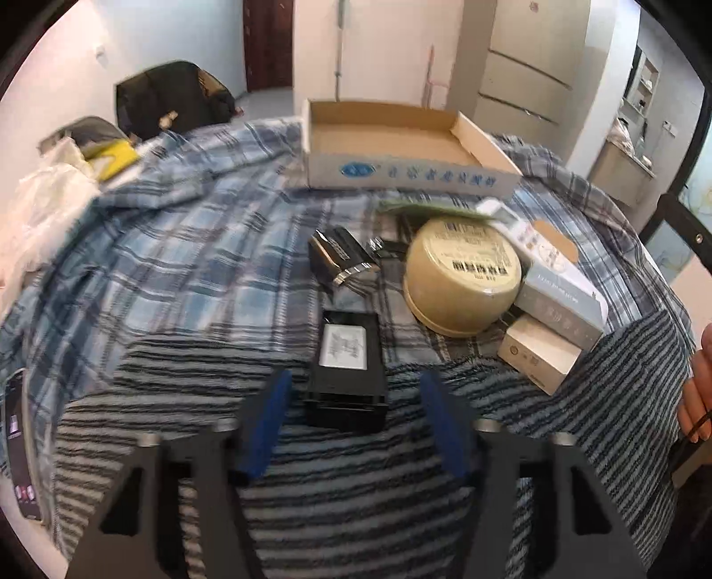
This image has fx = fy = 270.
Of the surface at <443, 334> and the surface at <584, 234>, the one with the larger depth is the surface at <584, 234>.
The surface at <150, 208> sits 21 cm from the camera.
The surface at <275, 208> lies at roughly 22 cm from the camera.
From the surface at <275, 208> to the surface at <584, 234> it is 38 cm.
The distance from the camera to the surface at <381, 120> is 34 cm.
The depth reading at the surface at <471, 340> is 16 cm.
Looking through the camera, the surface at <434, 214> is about 16 cm away.
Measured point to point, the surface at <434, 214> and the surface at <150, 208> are 26 cm apart.
